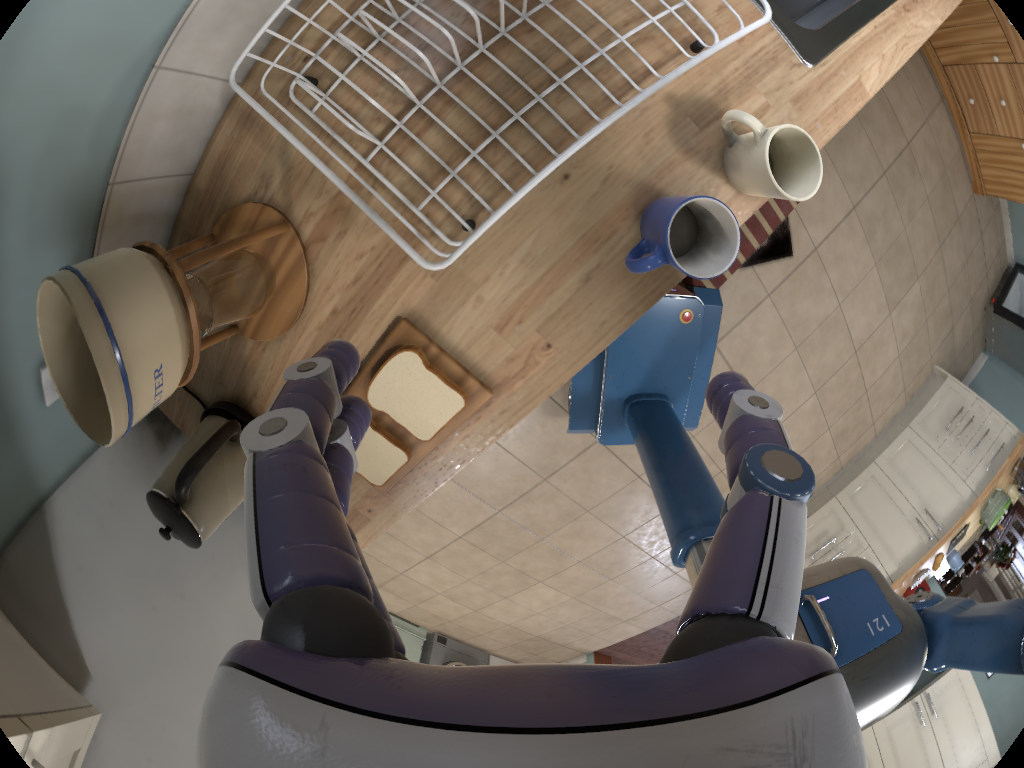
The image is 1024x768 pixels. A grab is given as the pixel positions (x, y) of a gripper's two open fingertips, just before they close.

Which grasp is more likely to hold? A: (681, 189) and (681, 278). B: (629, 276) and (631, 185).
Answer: A

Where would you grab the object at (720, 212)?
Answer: [[677, 277], [680, 188]]

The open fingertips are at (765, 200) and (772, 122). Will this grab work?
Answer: Yes

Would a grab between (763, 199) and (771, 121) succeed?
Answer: Yes

